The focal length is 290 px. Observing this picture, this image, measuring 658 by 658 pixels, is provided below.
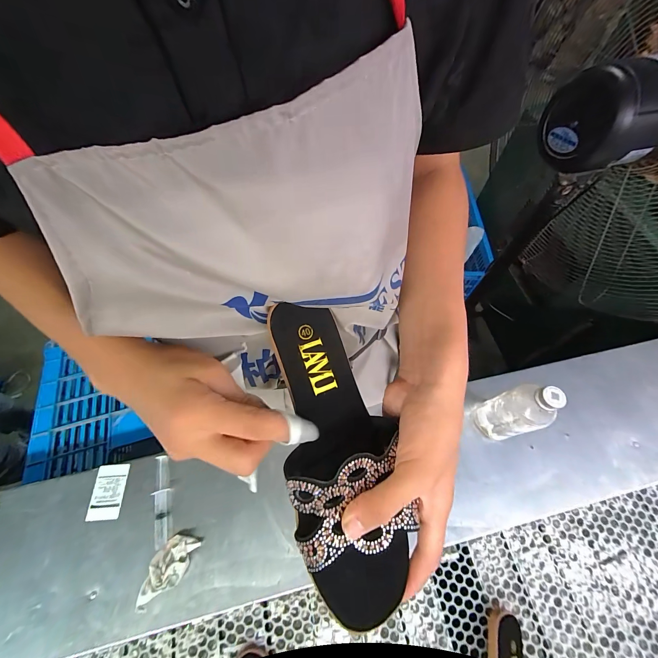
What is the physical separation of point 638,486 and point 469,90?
681mm

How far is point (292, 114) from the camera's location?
0.12m

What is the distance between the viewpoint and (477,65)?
20.8cm

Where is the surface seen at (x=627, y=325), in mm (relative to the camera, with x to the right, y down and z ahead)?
(906, -10, 893)

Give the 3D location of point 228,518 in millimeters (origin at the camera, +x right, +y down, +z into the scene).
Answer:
(-162, 306, 476)

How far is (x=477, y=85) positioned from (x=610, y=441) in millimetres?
638

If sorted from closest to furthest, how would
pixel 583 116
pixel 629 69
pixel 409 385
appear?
pixel 409 385
pixel 629 69
pixel 583 116

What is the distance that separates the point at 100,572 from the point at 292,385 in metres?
0.49

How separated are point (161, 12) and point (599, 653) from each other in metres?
0.80

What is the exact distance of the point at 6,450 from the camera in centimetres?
93.2

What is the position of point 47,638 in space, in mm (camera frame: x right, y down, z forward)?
(-388, 427, 407)

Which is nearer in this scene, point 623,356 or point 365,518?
point 365,518

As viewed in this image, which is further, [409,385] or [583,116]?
[583,116]

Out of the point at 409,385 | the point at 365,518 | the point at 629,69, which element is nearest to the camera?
the point at 365,518

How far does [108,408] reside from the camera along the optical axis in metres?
0.66

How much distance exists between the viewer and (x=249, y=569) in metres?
0.44

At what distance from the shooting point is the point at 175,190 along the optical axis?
133mm

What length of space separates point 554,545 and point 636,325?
75.2 centimetres

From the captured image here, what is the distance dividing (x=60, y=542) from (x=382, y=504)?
56.5 cm

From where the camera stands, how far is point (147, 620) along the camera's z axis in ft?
1.40

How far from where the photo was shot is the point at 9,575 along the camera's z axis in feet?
1.44

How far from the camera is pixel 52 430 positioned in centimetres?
63.6
